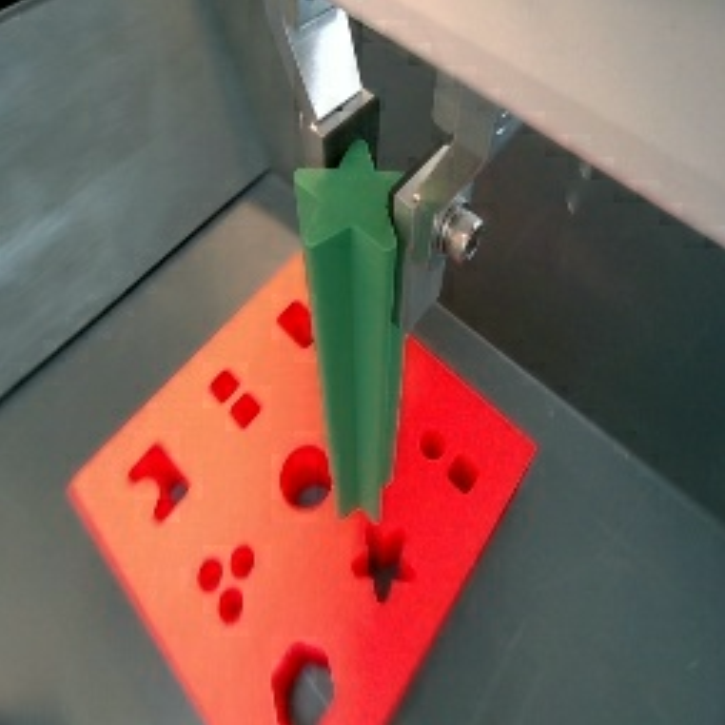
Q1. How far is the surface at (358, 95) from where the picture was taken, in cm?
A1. Close to 13.3 cm.

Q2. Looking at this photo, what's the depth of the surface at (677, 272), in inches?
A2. It's roughly 11.2 in from the lens.

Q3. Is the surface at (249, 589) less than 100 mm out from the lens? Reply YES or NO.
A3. NO

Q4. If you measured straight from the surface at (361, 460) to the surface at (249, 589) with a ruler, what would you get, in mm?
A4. Roughly 124 mm.

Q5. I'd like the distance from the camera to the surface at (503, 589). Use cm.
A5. About 31.5 cm.

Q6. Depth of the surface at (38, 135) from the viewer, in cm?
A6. The surface at (38, 135) sits about 40.1 cm away.

